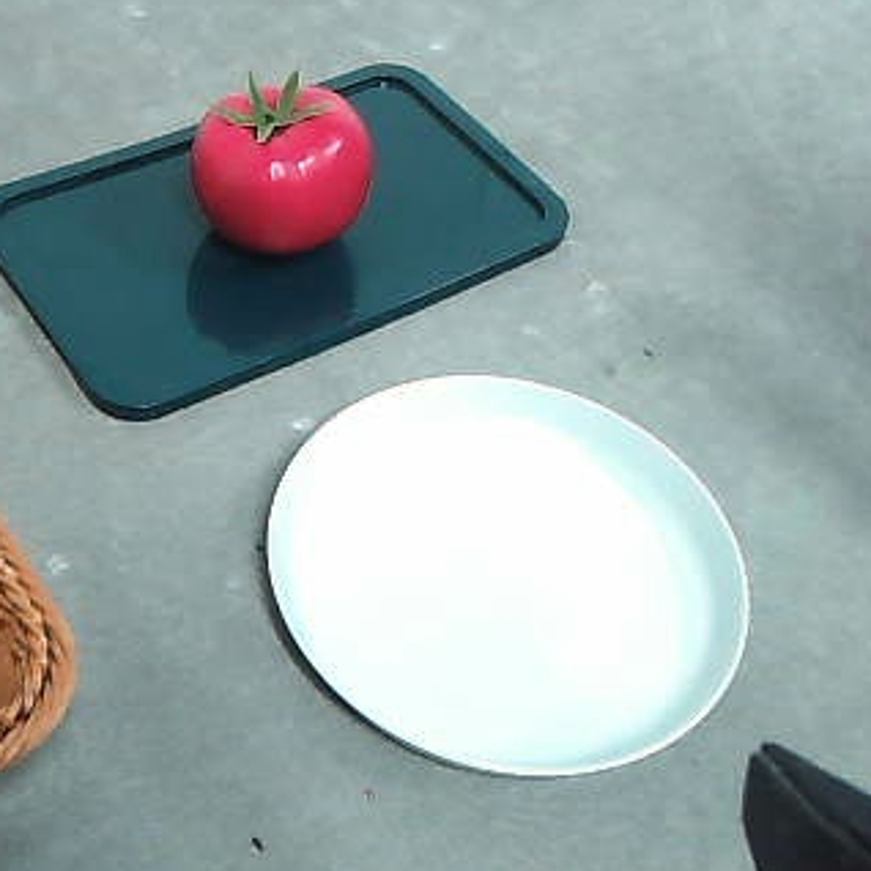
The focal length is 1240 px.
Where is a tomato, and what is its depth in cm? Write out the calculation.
Pixel: (286, 165)
Edges: (192, 185), (372, 149)
Size in pixels = √((372 - 192)² + (185 - 149)²) = 184 px
Real size ≈ 8.4 cm
Depth = focal length · real size / size in pixels = 1240 · 8.4 / 184 = 56.6 cm
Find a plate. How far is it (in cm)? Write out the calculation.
Pixel: (510, 573)
Edges: (269, 576), (749, 576)
Size in pixels = 749 - 269 = 480 px
Real size ≈ 18.8 cm
Depth = focal length · real size / size in pixels = 1240 · 18.8 / 480 = 48.6 cm
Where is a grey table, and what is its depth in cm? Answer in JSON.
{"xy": [820, 160], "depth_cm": 68.0}
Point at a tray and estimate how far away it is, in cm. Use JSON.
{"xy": [450, 215], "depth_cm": 62.7}
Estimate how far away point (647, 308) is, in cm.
59.9
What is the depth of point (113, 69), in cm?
68.8
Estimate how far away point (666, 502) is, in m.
0.513
